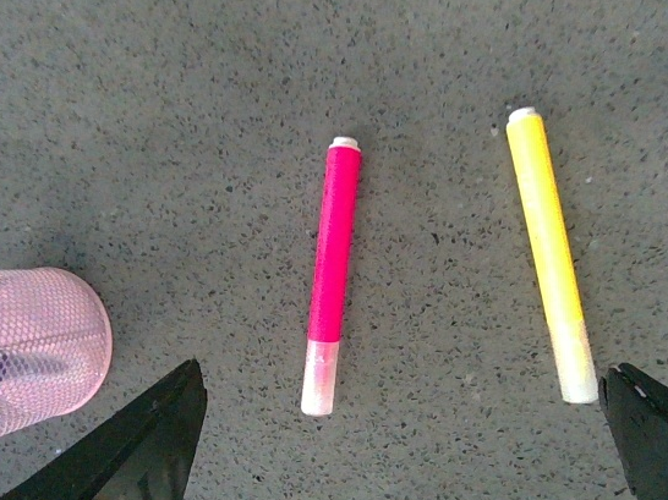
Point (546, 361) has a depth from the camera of 214 mm.
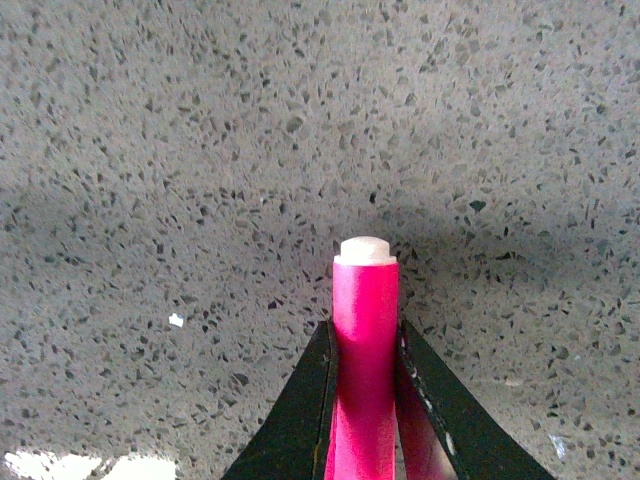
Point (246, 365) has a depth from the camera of 110 mm.
